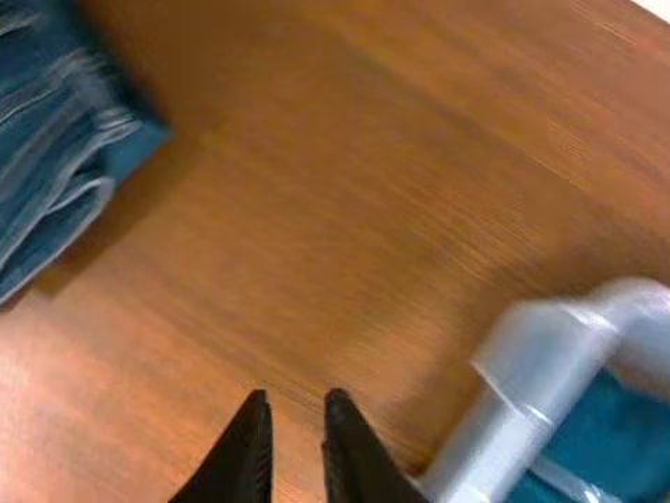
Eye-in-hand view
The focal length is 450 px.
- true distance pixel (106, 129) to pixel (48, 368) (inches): 8.2
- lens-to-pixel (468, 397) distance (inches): 14.6
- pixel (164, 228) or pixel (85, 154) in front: pixel (85, 154)
